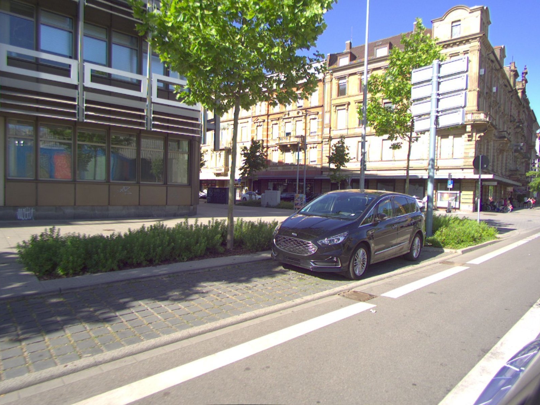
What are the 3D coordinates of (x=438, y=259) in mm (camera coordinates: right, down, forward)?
(4196, 1363, 8717)

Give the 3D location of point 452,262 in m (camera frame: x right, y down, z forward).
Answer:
(4.40, 1.40, 8.50)

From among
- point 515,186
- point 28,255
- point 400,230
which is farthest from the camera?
point 515,186

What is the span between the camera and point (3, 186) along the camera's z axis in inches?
431

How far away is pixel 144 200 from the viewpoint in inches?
559

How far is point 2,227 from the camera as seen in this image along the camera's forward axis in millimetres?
9525

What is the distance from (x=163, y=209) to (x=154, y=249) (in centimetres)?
889

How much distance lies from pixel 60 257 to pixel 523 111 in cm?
7196

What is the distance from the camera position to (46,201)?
1183 cm

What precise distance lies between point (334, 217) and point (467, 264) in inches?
152

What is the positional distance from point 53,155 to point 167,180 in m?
6.88

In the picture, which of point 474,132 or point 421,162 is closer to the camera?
point 474,132

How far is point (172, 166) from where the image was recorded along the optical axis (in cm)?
1511

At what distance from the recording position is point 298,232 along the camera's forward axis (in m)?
6.36

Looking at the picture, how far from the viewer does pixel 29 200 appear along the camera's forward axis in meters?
11.5

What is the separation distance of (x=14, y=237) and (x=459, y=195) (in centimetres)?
3610

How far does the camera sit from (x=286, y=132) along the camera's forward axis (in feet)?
154

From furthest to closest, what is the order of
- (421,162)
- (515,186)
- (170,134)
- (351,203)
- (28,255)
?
(515,186)
(421,162)
(170,134)
(351,203)
(28,255)

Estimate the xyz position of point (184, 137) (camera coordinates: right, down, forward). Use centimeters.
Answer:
(-402, -292, 1546)

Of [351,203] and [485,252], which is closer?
[351,203]

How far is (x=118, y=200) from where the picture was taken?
13.5 metres

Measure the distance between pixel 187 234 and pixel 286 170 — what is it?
129ft

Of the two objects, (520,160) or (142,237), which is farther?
(520,160)
